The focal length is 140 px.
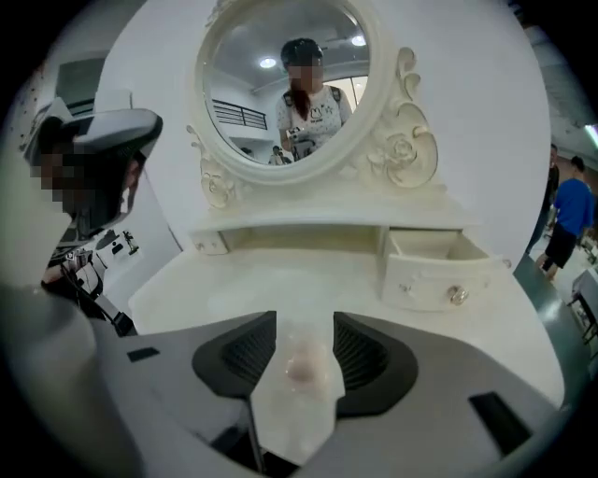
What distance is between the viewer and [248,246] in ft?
1.286

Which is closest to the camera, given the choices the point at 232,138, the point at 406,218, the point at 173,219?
the point at 406,218

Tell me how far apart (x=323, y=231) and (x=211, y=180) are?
38.9cm

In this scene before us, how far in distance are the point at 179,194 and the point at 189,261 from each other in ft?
1.240

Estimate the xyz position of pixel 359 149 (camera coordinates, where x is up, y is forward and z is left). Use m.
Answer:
(0.186, 0.246, -0.118)

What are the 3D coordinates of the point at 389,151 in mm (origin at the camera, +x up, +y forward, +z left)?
(177, 224, -174)

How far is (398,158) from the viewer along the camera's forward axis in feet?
0.733

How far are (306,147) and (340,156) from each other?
0.306 feet

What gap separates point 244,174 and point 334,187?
0.239 m

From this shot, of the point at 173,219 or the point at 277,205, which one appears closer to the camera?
the point at 277,205

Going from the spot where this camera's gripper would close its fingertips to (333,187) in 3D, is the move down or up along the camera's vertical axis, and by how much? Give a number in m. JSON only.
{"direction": "up", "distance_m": 0.178}

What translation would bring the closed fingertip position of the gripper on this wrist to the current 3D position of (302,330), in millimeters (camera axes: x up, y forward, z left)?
(-64, 60, -9)

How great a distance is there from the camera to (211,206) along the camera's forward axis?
0.458 meters

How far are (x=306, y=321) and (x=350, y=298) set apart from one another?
7.2 cm

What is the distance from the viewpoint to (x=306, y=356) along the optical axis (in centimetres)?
13.6

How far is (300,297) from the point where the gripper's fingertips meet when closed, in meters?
0.115

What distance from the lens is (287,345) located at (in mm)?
150

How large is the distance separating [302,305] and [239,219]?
0.821ft

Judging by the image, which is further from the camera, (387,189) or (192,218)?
(192,218)

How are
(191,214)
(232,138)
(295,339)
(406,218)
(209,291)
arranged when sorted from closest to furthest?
1. (295,339)
2. (406,218)
3. (209,291)
4. (232,138)
5. (191,214)

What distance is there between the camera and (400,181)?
24.9 cm

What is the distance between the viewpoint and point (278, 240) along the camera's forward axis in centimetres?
38.6

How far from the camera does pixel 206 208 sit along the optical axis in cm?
48.7

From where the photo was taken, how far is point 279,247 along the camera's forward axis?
0.357 metres

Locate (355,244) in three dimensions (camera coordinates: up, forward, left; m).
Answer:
(-0.007, 0.307, -0.123)

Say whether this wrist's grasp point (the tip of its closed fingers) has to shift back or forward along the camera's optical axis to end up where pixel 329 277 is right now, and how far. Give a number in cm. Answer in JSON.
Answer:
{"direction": "forward", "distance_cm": 13.4}

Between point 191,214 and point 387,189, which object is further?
point 191,214
